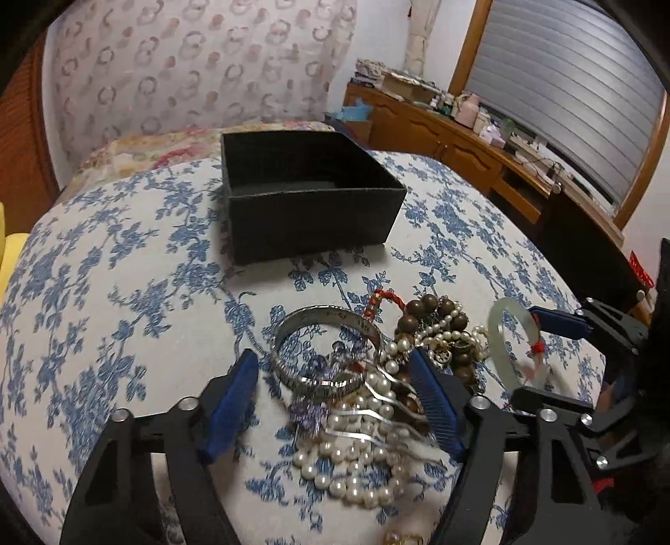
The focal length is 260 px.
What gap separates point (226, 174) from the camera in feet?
0.485

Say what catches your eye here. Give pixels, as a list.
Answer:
- silver bangle (327, 348)

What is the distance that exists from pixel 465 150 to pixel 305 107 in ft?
4.350

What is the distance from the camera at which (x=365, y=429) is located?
0.388ft

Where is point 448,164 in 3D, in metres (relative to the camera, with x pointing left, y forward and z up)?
(-0.658, 1.270, 0.695)

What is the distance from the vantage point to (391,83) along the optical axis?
1385 millimetres

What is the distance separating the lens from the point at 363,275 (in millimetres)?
193

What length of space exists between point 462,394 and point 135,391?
0.160 meters

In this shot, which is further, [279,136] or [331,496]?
[279,136]

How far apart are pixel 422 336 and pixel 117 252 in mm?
245

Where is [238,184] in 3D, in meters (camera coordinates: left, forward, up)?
(0.098, 0.235, 0.102)

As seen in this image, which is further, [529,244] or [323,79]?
[323,79]

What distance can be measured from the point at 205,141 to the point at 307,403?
1.219 metres

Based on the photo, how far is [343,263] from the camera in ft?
0.645

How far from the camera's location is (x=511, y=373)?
109 millimetres

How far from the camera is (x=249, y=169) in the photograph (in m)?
0.231

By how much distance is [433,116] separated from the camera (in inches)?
48.46
